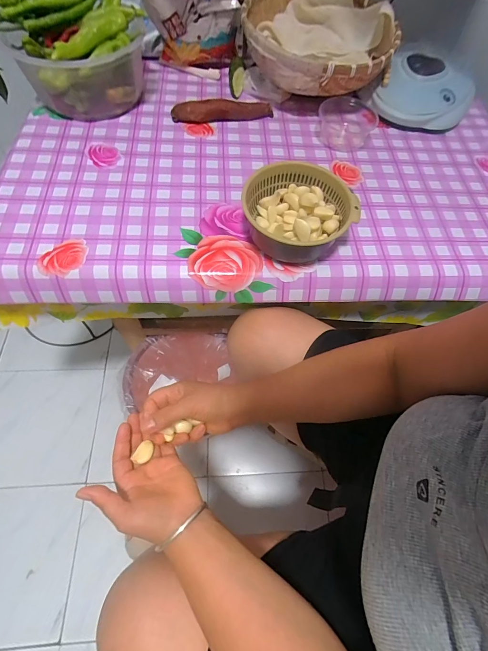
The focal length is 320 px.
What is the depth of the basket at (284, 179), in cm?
47.8
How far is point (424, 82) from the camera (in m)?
0.61
